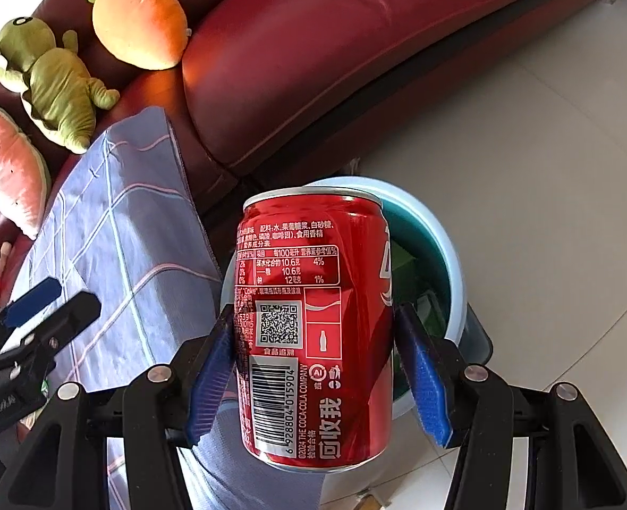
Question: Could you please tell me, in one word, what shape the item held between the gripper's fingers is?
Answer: Cylindrical

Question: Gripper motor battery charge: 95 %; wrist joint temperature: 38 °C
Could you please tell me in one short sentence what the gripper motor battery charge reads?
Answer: The gripper motor battery charge reads 95 %.

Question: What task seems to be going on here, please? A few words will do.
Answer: Putting a drink can into a bin

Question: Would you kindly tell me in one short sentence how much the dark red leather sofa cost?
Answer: I'm sorry, but the photo can't show what the sofa cost.

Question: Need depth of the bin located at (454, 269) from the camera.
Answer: Around 23.7 cm.

